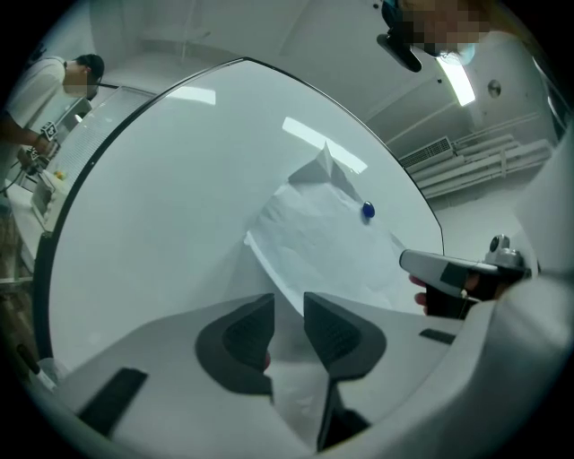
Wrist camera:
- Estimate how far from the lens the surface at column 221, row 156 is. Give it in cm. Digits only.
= 13.7
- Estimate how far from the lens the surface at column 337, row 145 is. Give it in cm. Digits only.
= 23.3
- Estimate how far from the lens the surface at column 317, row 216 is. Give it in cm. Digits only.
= 16.5
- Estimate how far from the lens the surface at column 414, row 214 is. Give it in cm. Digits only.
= 33.5
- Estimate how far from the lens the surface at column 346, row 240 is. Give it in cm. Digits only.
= 17.8
